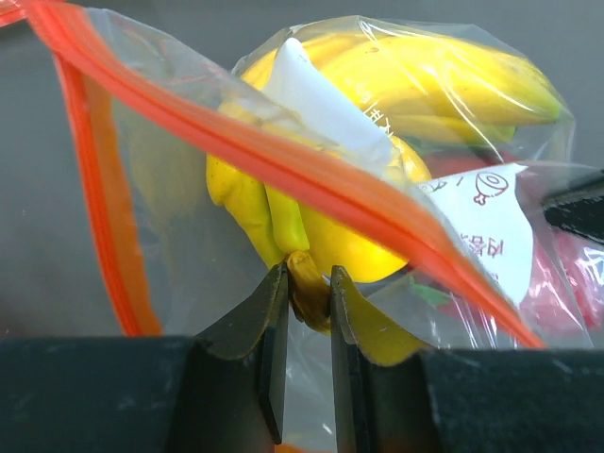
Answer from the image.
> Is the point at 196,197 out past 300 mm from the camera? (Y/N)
N
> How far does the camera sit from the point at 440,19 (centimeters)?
30.9
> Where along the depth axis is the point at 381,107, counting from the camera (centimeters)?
14.9
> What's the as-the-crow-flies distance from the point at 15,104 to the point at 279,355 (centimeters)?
22.5
